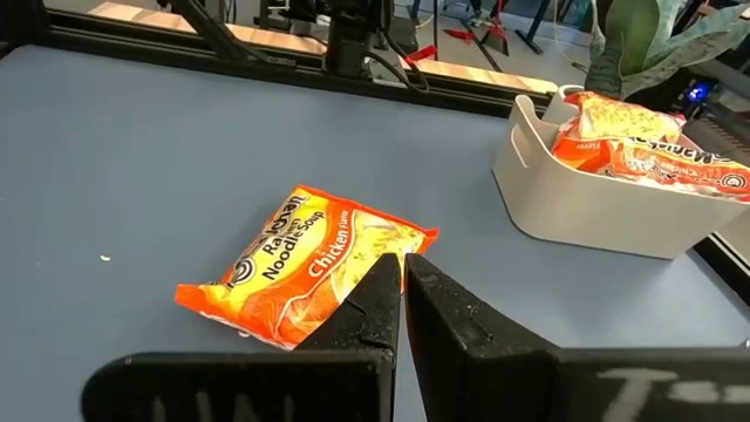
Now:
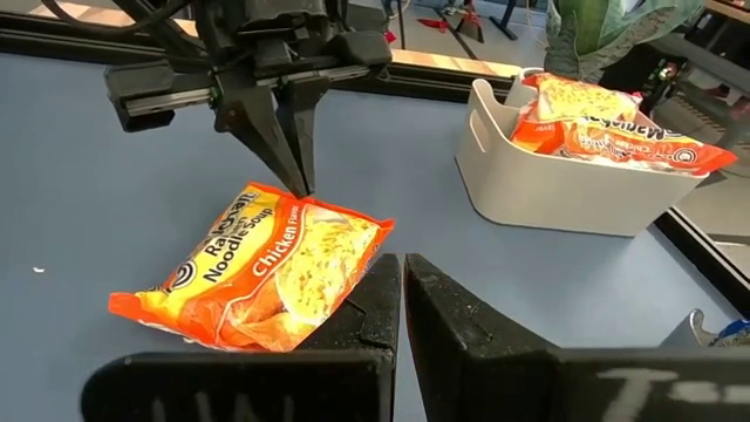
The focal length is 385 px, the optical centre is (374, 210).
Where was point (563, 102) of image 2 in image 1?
[605, 121]
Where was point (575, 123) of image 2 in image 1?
[622, 143]
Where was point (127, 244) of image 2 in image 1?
[183, 238]
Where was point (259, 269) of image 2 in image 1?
[315, 270]
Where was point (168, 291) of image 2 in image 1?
[229, 286]
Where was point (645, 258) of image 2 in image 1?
[683, 281]
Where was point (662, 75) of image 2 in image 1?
[692, 96]
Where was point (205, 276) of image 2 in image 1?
[264, 273]
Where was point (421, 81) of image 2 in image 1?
[458, 93]
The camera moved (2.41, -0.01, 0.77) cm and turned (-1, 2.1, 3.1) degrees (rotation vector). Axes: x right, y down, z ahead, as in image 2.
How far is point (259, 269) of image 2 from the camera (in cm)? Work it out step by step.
Same point in image 1: (315, 270)
Lens distortion: small
With the camera's turn undone = (315, 270) rotated by (1, -2.1, -3.1) degrees = (304, 267)
Parallax in x = 304 − 259 = 45 px
Pixels from centre = 304 − 374 = -70 px
Depth = (focal length × move right − pixels from centre × move ahead) ÷ parallax = (385 × 2.41 − (-70) × 0.77) ÷ 45 = (927.85 − (-53.9)) ÷ 45 = 981.75 ÷ 45 = 21.8 cm
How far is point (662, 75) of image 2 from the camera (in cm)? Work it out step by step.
Same point in image 1: (692, 96)
Lens distortion: small
With the camera's turn undone = (692, 96) rotated by (1, -2.1, -3.1) degrees = (664, 76)
Parallax in x = 664 − 662 = 2 px, too small to triangulate
Depth ≈ 283.1 cm
